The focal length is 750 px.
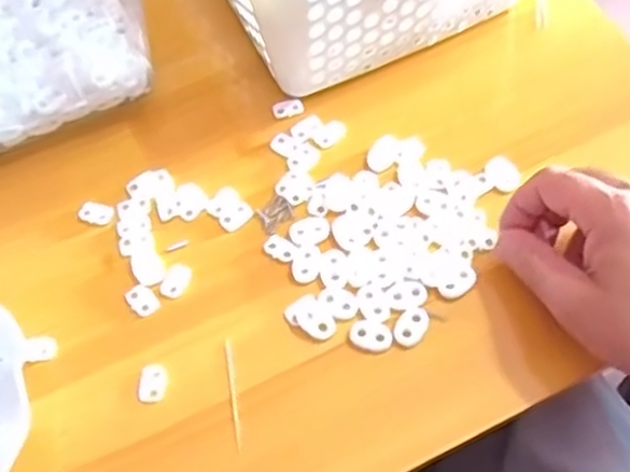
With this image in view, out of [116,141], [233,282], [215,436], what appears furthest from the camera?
[116,141]

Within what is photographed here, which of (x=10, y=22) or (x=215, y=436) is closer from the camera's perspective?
(x=215, y=436)

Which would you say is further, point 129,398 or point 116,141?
point 116,141

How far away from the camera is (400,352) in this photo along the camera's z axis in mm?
400

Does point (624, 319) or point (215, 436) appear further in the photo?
point (215, 436)

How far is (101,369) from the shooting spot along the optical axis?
40.6 centimetres

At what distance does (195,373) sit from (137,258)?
0.257ft

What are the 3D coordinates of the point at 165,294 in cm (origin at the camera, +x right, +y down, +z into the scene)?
(-8.4, 3.3, 42.5)

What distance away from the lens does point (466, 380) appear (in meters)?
0.393

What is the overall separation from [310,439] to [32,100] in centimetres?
25.4

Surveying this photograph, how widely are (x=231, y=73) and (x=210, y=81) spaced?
14 mm

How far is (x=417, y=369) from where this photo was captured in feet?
1.301

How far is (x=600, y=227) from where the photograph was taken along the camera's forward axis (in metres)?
0.351

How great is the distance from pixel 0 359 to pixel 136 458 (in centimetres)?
8.8

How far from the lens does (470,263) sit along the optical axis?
1.374 ft

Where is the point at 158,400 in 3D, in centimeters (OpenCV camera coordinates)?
(-8.2, 8.6, 39.7)

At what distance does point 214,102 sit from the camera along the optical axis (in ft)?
1.592

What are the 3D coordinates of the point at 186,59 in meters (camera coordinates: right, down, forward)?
(-0.084, -0.115, 0.500)

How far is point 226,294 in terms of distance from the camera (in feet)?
1.389

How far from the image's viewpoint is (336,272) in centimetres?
42.2

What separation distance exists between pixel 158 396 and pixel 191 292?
60 millimetres

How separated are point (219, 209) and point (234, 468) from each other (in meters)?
0.151

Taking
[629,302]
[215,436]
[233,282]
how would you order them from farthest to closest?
[233,282] > [215,436] > [629,302]
